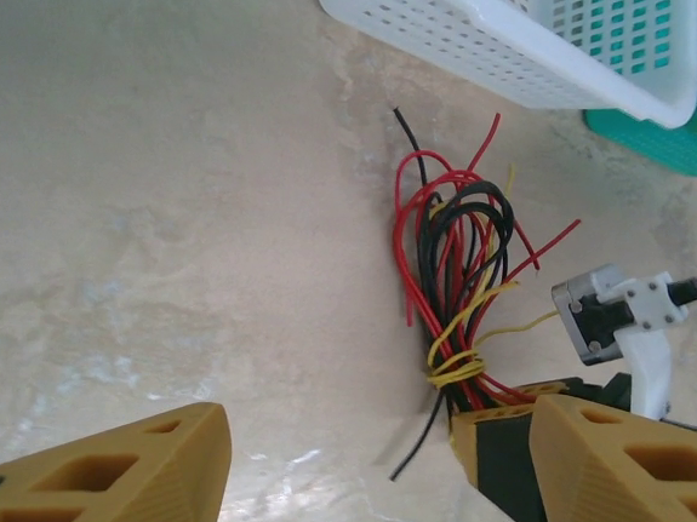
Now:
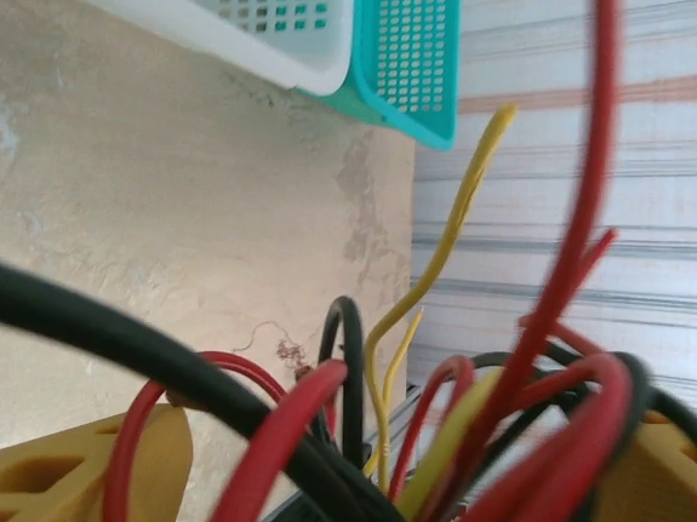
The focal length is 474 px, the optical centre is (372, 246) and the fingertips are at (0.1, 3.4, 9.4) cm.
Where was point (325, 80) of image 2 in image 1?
[674, 113]
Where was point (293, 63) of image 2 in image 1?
[643, 95]
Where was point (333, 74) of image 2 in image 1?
[682, 106]
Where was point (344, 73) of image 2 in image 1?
[693, 105]
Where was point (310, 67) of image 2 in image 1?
[659, 99]
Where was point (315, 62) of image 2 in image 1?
[662, 95]
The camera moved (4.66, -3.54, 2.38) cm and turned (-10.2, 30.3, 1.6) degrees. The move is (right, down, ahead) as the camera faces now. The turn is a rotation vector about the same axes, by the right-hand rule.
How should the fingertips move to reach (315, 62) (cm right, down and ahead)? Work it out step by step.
In image 1: (662, 95)
Lens distortion: small
With the camera's turn undone = (662, 95) rotated by (10.2, -30.3, -1.6) degrees = (385, 22)
Shift in x = 385 - 315 = 70 px
Pixels from centre = 385 - 372 = 13 px
Depth = (focal length · move right - pixels from centre · move ahead) / shift = (474 · 4.66 - 13 · 2.38) / 70 = (2208.84 - 30.94) / 70 = 2177.9 / 70 = 31.1 cm
Right of the camera = (x - centre x) · depth / focal length = (315 - 372) · 31.1 / 474 = -3.7 cm
Down from the camera = (y - centre y) · depth / focal length = (62 - 246) · 31.1 / 474 = -12.1 cm
From the fingertips = (right, down, depth) - fingertips = (-3.7, -12.1, 31.1) - (0.1, 3.4, 9.4) = (-3.8, -15.5, 21.7) cm
Between the fingers? no
